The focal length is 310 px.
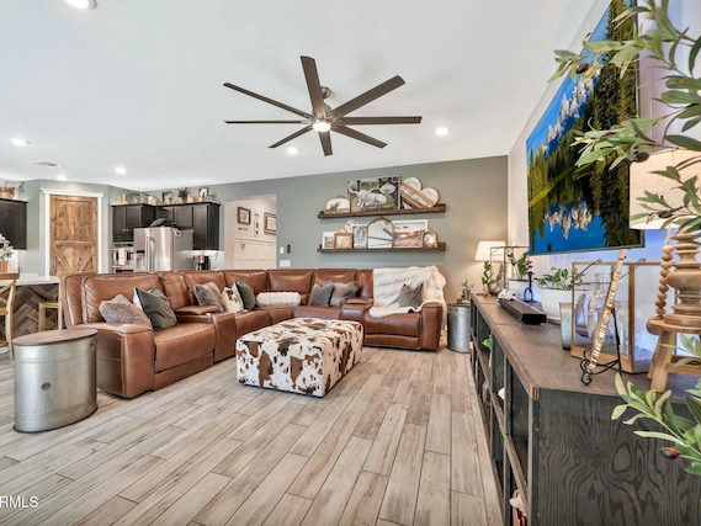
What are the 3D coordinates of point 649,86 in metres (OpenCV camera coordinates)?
(1.16, -0.69, 1.25)

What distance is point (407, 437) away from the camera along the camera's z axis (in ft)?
6.34

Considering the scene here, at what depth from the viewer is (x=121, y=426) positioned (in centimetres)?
199

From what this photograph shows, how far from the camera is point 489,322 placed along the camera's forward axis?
5.38ft

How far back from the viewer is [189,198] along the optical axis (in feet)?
20.2

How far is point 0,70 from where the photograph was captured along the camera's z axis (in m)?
2.47

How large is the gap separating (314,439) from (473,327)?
178cm

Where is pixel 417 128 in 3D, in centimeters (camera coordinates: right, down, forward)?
(75, -153, 362)

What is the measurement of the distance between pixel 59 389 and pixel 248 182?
4705mm

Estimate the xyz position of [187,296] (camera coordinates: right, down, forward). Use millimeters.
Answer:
(-1950, 398, 3717)

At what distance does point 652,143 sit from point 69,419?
3.01 meters

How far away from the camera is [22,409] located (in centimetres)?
189

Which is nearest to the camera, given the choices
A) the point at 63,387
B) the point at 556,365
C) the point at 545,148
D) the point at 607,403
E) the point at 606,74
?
the point at 607,403

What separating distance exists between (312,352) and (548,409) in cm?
187

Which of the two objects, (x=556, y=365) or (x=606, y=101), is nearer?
(x=556, y=365)

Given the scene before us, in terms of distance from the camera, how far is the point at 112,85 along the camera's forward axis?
8.88ft

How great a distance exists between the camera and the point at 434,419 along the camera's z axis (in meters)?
2.16

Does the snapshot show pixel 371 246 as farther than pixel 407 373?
Yes

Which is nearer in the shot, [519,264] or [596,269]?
[596,269]

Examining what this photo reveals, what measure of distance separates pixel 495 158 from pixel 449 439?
4.05 meters

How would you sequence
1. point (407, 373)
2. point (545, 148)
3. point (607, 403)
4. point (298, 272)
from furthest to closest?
point (298, 272)
point (407, 373)
point (545, 148)
point (607, 403)

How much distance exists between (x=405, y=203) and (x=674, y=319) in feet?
14.4

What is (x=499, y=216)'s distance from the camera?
4.63 m
